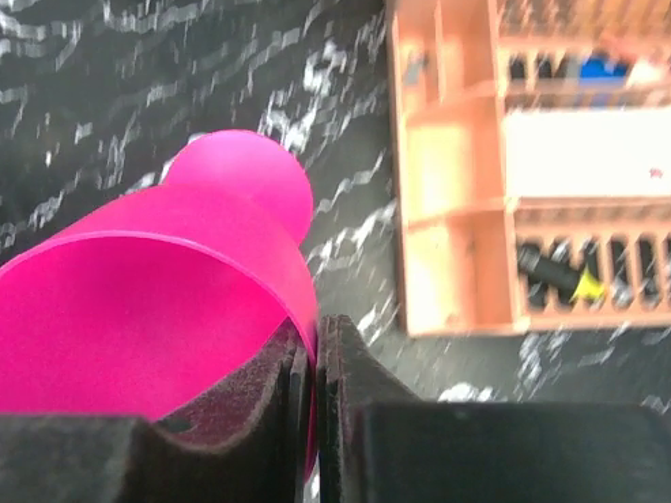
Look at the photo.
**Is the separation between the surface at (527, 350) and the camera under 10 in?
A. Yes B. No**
B.

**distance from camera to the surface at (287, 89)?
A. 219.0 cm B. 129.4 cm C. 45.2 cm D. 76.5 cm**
C.

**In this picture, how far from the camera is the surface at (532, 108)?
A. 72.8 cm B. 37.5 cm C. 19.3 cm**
B.

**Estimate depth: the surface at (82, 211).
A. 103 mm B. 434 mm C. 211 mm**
B.

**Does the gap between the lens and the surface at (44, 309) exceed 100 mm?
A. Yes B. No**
A.

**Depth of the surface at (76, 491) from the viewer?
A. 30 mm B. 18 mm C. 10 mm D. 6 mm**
A.

